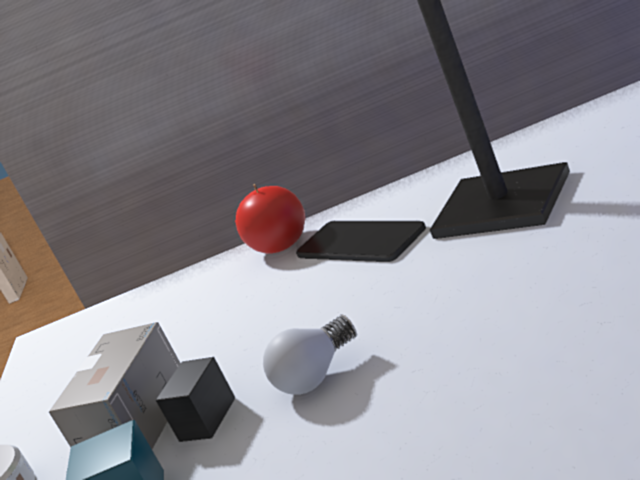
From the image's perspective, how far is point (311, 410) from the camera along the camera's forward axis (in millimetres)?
888

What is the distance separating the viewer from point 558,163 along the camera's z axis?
1085mm

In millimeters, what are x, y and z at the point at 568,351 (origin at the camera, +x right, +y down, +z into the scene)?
(198, 89, 818)

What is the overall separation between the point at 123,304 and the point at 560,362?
616 millimetres

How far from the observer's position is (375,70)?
152.0 cm

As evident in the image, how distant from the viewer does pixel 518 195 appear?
1.057 meters

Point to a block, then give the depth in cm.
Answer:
(196, 399), 89.9 cm

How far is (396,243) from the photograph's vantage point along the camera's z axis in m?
1.086

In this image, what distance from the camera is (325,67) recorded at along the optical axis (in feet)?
4.959

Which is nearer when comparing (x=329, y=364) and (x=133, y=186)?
(x=329, y=364)

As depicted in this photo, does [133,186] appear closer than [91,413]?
No

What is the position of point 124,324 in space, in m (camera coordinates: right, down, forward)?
(-0.228, 0.099, 1.198)

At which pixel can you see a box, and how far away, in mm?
[118, 385], 907 mm

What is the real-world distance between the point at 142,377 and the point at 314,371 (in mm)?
169

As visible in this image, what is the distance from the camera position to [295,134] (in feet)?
5.079

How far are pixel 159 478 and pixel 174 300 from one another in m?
0.359

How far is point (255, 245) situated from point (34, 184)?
1.694ft

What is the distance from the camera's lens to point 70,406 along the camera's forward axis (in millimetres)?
905

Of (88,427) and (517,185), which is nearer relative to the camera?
(88,427)
